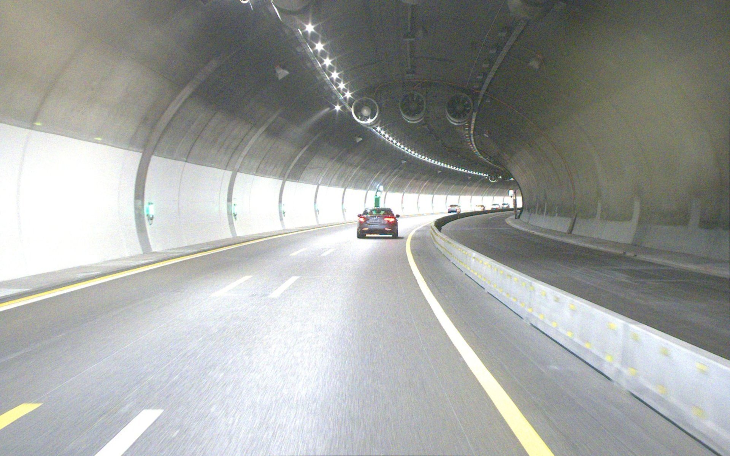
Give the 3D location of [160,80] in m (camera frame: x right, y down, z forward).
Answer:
(-5.32, -3.75, 34.32)

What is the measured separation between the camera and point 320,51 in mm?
48718

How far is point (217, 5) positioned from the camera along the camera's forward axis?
32.4m

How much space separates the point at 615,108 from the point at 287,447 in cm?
4215

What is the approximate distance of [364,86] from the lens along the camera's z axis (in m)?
68.2

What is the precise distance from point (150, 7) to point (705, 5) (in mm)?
12437

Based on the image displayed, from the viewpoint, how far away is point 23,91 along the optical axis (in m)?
24.4

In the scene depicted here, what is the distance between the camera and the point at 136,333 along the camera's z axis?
15.0 meters

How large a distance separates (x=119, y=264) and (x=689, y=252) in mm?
17237

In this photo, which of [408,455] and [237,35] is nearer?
[408,455]

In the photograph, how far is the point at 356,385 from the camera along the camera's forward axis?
10.7 m

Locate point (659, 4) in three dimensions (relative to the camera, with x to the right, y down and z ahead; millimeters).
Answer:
(7319, -5358, 32100)

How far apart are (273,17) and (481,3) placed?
8.09 meters

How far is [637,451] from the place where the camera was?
7990 mm

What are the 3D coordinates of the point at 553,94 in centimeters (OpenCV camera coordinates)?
(841, -568, 5755)

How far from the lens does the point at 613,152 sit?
55830mm

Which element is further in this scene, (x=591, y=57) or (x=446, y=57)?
(x=446, y=57)

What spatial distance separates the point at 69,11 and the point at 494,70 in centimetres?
3804

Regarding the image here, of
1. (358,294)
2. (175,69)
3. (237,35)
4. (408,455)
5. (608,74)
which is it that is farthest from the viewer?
(608,74)

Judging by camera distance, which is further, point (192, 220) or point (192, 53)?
point (192, 220)

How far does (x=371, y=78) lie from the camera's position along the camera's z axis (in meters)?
65.4

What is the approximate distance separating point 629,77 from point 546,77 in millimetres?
11969

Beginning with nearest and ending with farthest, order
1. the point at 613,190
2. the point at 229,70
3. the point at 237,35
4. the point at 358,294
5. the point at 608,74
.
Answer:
the point at 358,294, the point at 237,35, the point at 229,70, the point at 608,74, the point at 613,190
